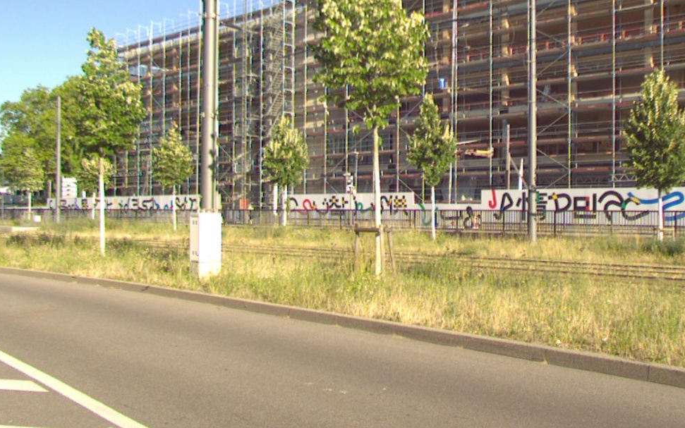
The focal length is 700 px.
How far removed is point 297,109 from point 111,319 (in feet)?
191

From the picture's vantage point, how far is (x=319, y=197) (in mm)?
59818

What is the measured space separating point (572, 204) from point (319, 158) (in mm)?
27285

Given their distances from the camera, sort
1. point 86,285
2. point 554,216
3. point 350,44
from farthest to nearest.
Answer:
1. point 554,216
2. point 86,285
3. point 350,44

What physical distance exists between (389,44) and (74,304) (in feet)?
21.4

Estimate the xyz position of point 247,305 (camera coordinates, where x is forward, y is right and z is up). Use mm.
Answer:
(10050, -1300, -1245)

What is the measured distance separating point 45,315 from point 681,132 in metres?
20.8

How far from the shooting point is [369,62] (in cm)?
1221

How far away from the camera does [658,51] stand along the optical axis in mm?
44375

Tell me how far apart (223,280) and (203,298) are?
3.47 feet

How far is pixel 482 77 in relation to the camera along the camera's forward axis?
54241mm

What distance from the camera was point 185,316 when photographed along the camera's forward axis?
32.2ft

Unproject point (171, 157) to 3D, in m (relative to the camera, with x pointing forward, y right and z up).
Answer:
(43.84, -10.29, 3.34)

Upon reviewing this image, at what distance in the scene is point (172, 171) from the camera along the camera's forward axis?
44.2 meters

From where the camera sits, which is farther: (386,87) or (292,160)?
(292,160)

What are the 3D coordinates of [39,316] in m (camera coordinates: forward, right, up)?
(10.04, -4.09, -1.36)

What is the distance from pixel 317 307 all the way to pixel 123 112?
40.1ft

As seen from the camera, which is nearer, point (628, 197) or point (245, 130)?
point (628, 197)

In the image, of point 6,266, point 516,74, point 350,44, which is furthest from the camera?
point 516,74

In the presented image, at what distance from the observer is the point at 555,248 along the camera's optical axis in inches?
958

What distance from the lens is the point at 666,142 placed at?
22.9m

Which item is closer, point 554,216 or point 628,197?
point 628,197

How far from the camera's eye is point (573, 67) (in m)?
47.4
